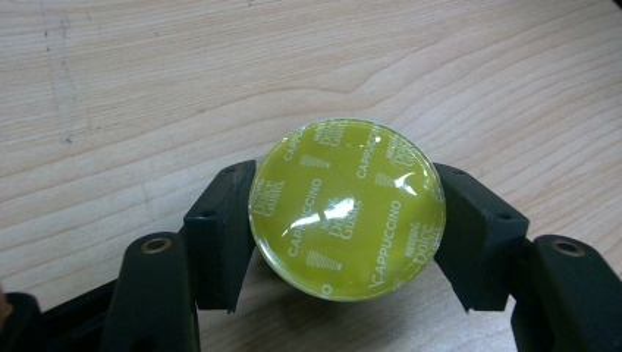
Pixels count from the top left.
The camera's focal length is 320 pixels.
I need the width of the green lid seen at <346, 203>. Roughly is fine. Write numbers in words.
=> five centimetres
